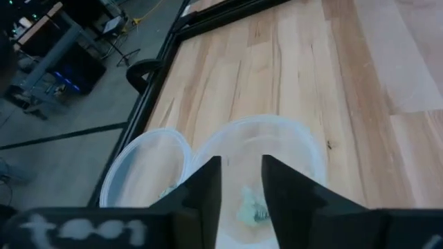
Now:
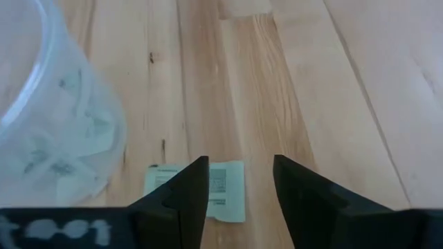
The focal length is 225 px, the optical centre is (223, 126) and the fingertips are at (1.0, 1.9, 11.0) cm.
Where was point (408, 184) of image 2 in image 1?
out of view
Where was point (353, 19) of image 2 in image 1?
out of view
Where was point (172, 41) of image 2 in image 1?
[345, 132]
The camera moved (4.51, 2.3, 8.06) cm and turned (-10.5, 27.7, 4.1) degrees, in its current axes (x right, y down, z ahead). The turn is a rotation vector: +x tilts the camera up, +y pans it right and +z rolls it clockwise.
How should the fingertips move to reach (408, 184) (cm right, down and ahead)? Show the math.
In image 1: out of view, so can't triangulate
Depth by eye ≈ 12.6 cm
Right of the camera = (x - centre x) · depth / focal length = (408 - 223) · 12.6 / 225 = 10.4 cm
Down from the camera = (y - centre y) · depth / focal length = (184 - 126) · 12.6 / 225 = 3.2 cm
Offset = (right, down, depth) - fingertips = (10.4, 3.2, 12.6) - (1.0, 1.9, 11.0) = (9.4, 1.3, 1.6) cm
Between the fingers? no
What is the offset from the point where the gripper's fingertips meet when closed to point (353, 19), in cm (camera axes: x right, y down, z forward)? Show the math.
In image 1: out of view, so can't triangulate
Depth by eye ≈ 17.5 cm
Right of the camera ≈ 10.3 cm
Down from the camera ≈ -8.4 cm
Offset = (right, down, depth) - fingertips = (10.3, -8.4, 17.5) - (1.0, 1.9, 11.0) = (9.3, -10.3, 6.5) cm
Between the fingers? no
